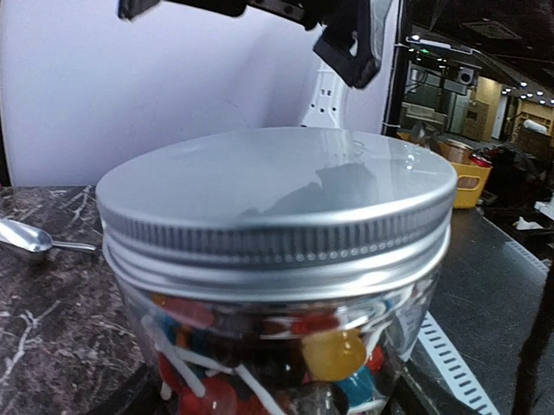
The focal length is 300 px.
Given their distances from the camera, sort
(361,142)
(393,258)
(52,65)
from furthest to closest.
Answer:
(52,65) → (361,142) → (393,258)

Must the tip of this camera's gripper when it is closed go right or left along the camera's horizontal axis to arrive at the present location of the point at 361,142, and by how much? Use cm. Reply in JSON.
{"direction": "right", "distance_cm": 2.5}

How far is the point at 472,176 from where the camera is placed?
56.3 cm

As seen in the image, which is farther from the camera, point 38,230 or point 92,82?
point 92,82

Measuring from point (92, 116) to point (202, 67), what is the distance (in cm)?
27.9

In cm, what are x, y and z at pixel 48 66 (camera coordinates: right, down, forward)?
(-51.6, -33.3, 50.2)

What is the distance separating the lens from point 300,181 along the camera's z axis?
0.184ft

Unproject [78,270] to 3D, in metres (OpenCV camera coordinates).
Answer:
(-0.249, 0.080, 0.327)

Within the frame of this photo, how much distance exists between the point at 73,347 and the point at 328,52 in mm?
325

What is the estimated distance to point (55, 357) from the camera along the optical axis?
8.17 inches

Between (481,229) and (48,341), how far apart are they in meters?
0.76

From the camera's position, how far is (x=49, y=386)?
178mm

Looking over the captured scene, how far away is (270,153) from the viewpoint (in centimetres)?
7.6

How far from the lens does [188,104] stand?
60.8 centimetres

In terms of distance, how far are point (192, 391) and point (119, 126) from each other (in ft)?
2.21

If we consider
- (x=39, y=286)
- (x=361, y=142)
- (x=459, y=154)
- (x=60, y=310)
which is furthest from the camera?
(x=459, y=154)

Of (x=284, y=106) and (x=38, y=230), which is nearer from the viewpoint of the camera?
(x=38, y=230)

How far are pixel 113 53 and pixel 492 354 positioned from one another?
831 millimetres

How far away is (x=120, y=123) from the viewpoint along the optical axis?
0.60 meters

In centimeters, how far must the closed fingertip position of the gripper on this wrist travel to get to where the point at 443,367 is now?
25.2

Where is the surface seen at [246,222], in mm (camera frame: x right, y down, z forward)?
(-3, 2, 43)

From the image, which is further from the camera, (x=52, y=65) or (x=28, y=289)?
(x=52, y=65)

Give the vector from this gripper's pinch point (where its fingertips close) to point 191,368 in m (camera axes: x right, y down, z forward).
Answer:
(-0.018, -0.022, -0.041)

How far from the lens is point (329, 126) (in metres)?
0.42

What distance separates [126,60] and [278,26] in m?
0.34

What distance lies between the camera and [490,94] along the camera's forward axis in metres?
3.26

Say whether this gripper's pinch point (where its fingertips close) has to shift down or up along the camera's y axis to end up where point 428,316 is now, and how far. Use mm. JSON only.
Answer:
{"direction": "down", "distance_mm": 76}
